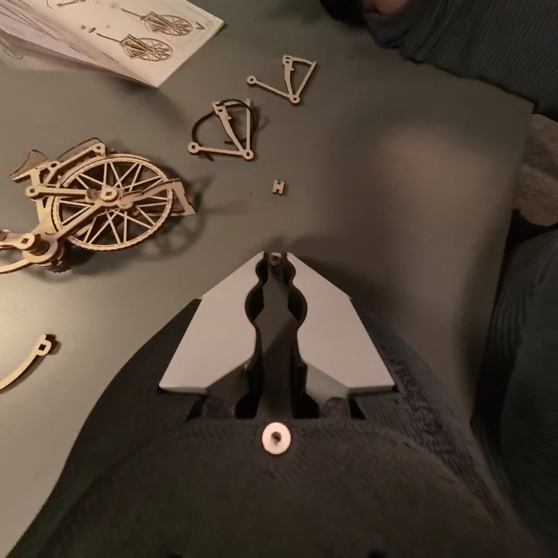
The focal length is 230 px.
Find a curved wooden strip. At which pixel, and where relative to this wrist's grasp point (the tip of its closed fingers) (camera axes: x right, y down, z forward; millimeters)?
(27, 362), offset (-135, 60, -27)

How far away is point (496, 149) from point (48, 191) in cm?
33.0

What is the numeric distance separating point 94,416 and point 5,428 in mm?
123

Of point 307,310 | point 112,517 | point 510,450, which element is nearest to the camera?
point 112,517

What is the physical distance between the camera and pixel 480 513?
0.136ft

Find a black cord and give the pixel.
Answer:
(254, 119)

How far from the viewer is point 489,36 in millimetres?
189

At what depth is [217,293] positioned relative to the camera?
99 millimetres

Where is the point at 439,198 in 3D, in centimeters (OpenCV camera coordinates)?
(12.6, -6.3, 18.3)

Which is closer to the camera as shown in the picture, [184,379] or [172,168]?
[184,379]

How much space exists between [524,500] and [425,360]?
78mm

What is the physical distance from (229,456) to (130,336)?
11.8cm

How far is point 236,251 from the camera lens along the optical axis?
15.6 cm

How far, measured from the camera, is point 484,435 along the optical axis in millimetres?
143

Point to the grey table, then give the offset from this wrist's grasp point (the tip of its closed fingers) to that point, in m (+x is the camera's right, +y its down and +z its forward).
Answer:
[377,211], offset (0.073, -0.035, 0.022)

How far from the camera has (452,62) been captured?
20.7 cm

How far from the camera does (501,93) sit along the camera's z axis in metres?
0.22

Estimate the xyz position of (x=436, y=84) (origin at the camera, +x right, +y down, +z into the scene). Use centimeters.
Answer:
(14.2, -17.5, 21.1)

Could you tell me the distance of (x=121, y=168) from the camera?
6.17 inches

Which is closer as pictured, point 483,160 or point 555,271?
point 555,271
